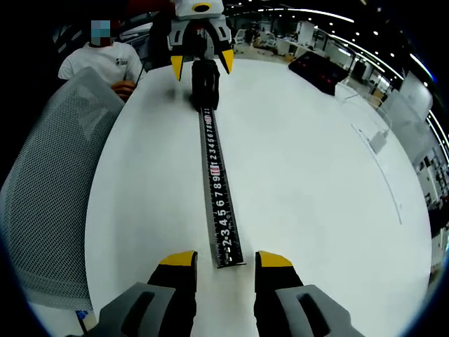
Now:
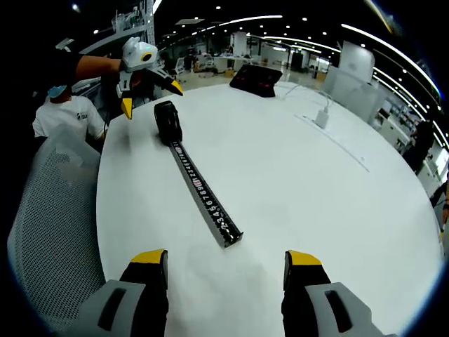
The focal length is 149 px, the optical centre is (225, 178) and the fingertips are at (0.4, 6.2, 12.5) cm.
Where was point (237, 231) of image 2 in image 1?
[239, 256]
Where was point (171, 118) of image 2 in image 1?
[209, 79]
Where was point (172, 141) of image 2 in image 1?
[203, 107]
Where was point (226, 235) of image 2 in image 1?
[224, 255]
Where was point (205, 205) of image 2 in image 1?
[213, 205]
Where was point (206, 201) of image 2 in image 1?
[217, 201]
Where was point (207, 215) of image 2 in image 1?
[211, 220]
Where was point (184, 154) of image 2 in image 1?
[212, 127]
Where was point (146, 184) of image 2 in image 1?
[157, 151]
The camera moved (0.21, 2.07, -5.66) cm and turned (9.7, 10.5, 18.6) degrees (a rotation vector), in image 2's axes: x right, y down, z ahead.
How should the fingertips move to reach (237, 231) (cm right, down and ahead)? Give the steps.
Same point in image 1: (239, 256)
Lens distortion: small
With the camera's turn undone = (239, 256) rotated by (-9.7, -10.5, -18.6) degrees = (243, 284)
Disparity in y = 284 - 231 = 53 px
Pixels from centre = 284 - 178 = 106 px
Depth = (focal length * move down - pixels from centre * move ahead) / disparity = (149 * 2.07 - 106 * (-5.66)) / 53 = (308.43 - (-599.96)) / 53 = 908.39 / 53 = 17.1 cm
Right of the camera ≈ 1.4 cm
Down from the camera ≈ 6.3 cm
Offset = (right, down, depth) - fingertips = (1.4, 6.3, 17.1) - (0.4, 6.2, 12.5) = (1.0, 0.1, 4.6) cm
Between the fingers? no
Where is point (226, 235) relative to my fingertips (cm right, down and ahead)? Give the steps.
Same point in image 1: (224, 255)
Lens distortion: small
With the camera's turn undone = (224, 255) rotated by (-9.7, -10.5, -18.6) degrees = (227, 291)
Disparity in y = 291 - 235 = 56 px
Pixels from centre = 291 - 178 = 113 px
Depth = (focal length * move down - pixels from centre * move ahead) / disparity = (149 * 2.07 - 113 * (-5.66)) / 56 = (308.43 - (-639.58)) / 56 = 948.01 / 56 = 16.9 cm
Right of the camera ≈ 0.1 cm
Down from the camera ≈ 6.8 cm
Offset = (right, down, depth) - fingertips = (0.1, 6.8, 16.9) - (0.4, 6.2, 12.5) = (-0.3, 0.6, 4.4) cm
Between the fingers? no
